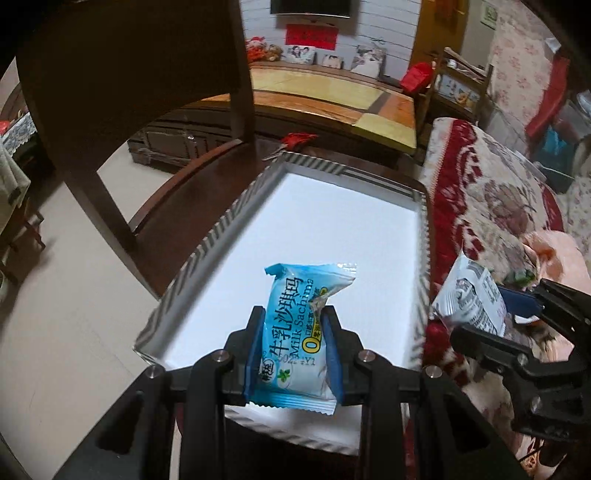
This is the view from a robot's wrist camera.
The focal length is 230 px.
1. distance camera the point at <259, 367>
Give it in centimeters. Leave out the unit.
8.8
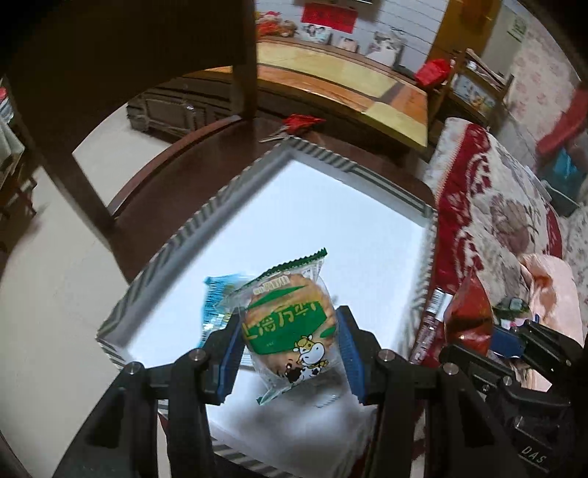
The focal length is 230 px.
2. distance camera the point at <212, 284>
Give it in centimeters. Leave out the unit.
17.7
